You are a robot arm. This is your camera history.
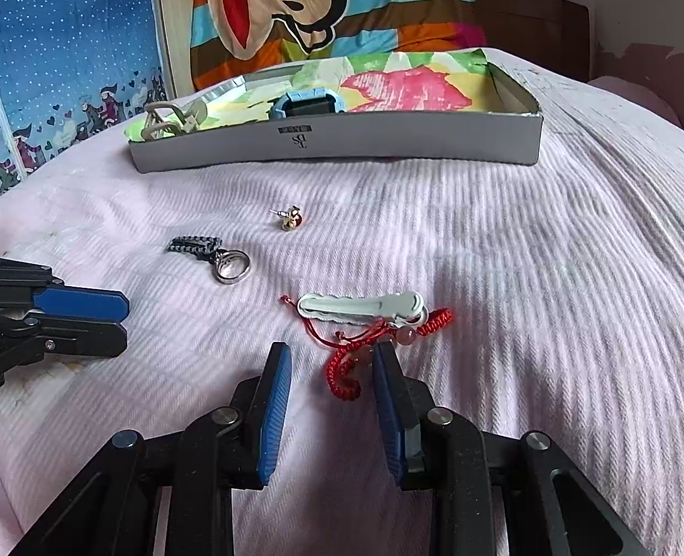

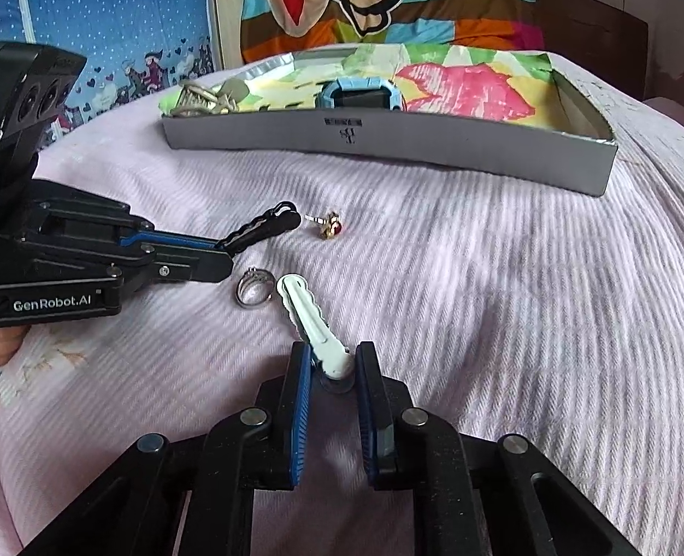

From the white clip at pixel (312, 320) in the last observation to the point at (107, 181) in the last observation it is 0.22 m.
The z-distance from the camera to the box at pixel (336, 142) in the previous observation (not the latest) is 0.21 m.
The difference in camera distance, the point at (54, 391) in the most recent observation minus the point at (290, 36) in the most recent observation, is -1.02 m.
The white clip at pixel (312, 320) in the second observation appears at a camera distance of 0.13 m.
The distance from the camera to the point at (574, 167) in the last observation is 0.14 m.
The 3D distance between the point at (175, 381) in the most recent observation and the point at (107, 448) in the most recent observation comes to 0.04 m.
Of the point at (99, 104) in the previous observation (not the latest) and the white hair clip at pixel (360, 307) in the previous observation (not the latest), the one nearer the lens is the white hair clip at pixel (360, 307) in the previous observation (not the latest).
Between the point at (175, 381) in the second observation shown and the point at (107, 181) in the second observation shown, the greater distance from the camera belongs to the point at (107, 181) in the second observation shown.
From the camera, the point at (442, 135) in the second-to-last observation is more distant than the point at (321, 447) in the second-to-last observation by 0.09 m.
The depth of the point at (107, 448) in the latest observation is 0.09 m.
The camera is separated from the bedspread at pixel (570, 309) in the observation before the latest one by 0.10 m.
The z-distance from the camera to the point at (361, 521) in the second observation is 0.08 m.
